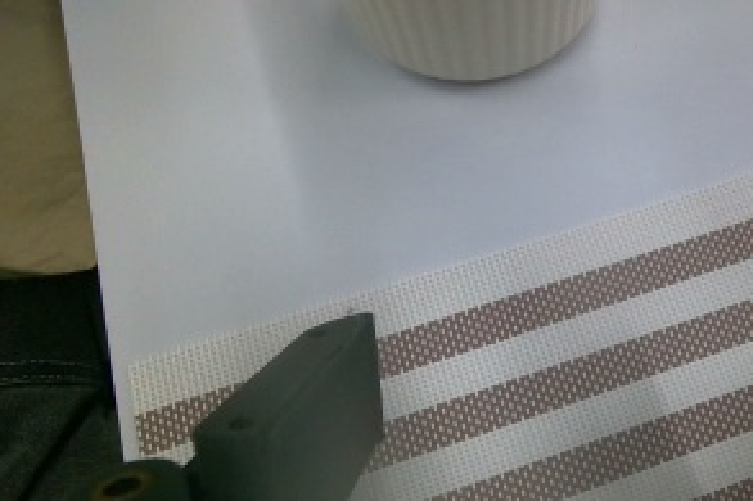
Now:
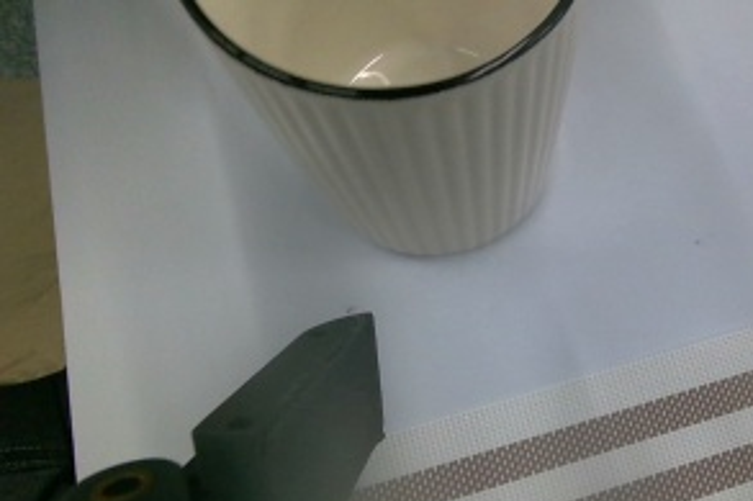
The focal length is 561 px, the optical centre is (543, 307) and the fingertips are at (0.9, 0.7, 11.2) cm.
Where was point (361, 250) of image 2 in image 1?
[387, 79]
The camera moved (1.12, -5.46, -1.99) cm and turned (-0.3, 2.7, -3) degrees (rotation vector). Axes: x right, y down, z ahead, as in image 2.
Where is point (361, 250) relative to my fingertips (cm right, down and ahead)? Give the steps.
In image 1: (387, 79)
Lens distortion: small
With the camera's turn undone = (387, 79) rotated by (0.3, -2.7, 3) degrees = (370, 64)
Parallax in y = 64 - 250 = -186 px
Pixels from centre = 64 - 307 = -243 px
Depth = (focal length * move down - pixels from centre * move ahead) / parallax = (561 * (-5.46) - (-243) * (-1.99)) / (-186) = (-3063.06 - 483.57) / (-186) = -3546.63 / (-186) = 19.1 cm
Right of the camera = (x - centre x) * depth / focal length = (361 - 543) * 19.1 / 561 = -6.2 cm
Down from the camera = (y - centre y) * depth / focal length = (250 - 307) * 19.1 / 561 = -1.9 cm
Offset = (right, down, depth) - fingertips = (-6.2, -1.9, 19.1) - (0.9, 0.7, 11.2) = (-7.1, -2.6, 7.9) cm
Would the fingertips close on that exact spot? no
